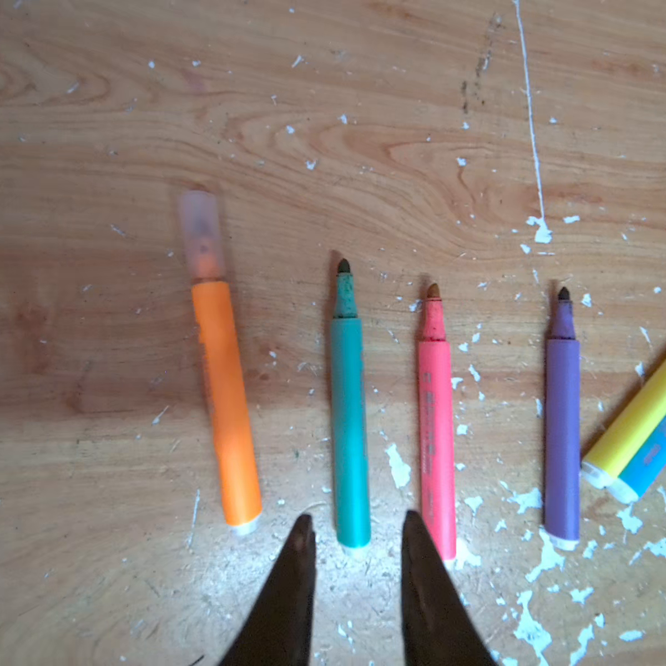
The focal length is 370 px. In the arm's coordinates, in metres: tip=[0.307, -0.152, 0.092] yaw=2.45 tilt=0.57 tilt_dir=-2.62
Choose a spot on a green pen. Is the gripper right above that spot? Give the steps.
Green pen: pixel (351, 426)
Where the gripper would land: (308, 450)
Gap right in the image ≈ 0.017 m
Gap up in the image ≈ 0.012 m
Image right, in the arm's axes = (cos(yaw), sin(yaw)) = (cos(2.45), sin(2.45)) = (-0.770, 0.638)
Image up, in the arm's axes = (-sin(yaw), cos(yaw)) = (-0.638, -0.770)
Move = gap right × image right + gap up × image up = 0.017 × (-0.770, 0.638) + 0.012 × (-0.638, -0.770) = (-0.021, 0.002) m
New position = tip + move = (0.307, -0.152) + (-0.021, 0.002) = (0.286, -0.150) m
Distance to move = √((-0.021)² + 0.002²) = 0.021 m
Lined up (within 0.02 m)? 0.021 ≥ 0.02, so no
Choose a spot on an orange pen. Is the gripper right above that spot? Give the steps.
Orange pen: pixel (227, 404)
Where the gripper would land: (308, 450)
Gap right in the image ≈ -0.035 m
Gap up in the image ≈ 0.023 m
Image right, in the arm's axes = (cos(yaw), sin(yaw)) = (cos(2.45), sin(2.45)) = (-0.770, 0.638)
Image up, in the arm's axes = (-sin(yaw), cos(yaw)) = (-0.638, -0.770)
Move = gap right × image right + gap up × image up = -0.035 × (-0.770, 0.638) + 0.023 × (-0.638, -0.770) = (0.012, -0.040) m
New position = tip + move = (0.307, -0.152) + (0.012, -0.040) = (0.319, -0.192) m
Distance to move = √(0.012² + (-0.040)²) = 0.042 m
Lined up (within 0.02 m)? 0.042 ≥ 0.02, so no
